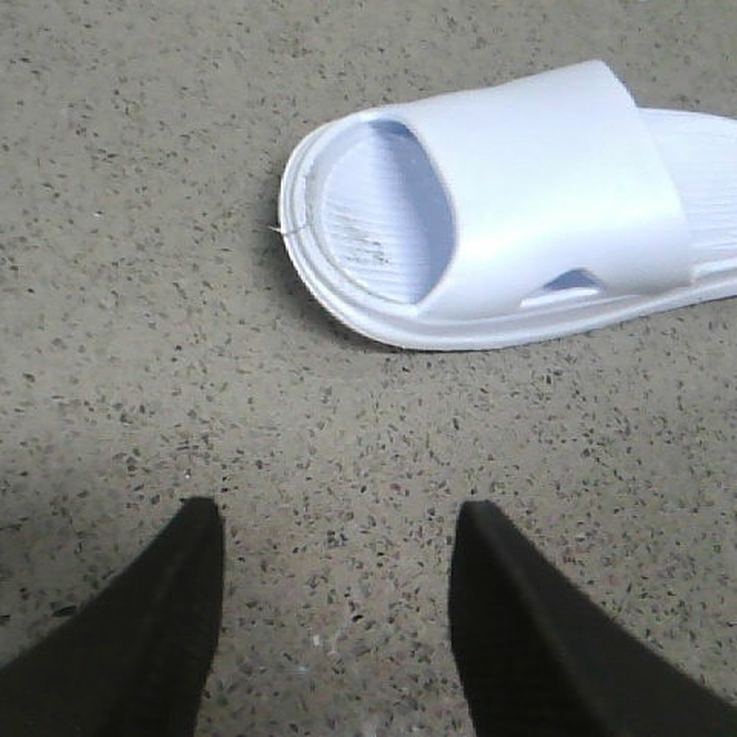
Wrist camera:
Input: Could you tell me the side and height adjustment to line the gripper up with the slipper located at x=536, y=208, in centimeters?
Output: 6.1 centimetres right; 2.8 centimetres up
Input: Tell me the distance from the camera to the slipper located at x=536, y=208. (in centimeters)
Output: 23.2 centimetres
